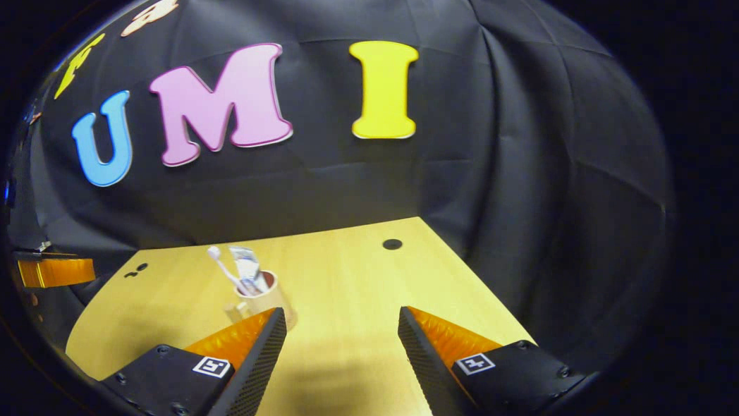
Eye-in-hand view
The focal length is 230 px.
> Quick check: how far is the surface at 449,280 from the surface at 253,365?
Approx. 44.6 cm
> distance camera the surface at 269,276
Approx. 32.9 cm
> Report the depth value at the surface at 514,264.
Approx. 58.8 cm
> Compared with the surface at 449,280, is the surface at 412,236 closer to the camera?
No
> The surface at 166,173 and the surface at 253,365: which one is nearer to the camera?
The surface at 253,365
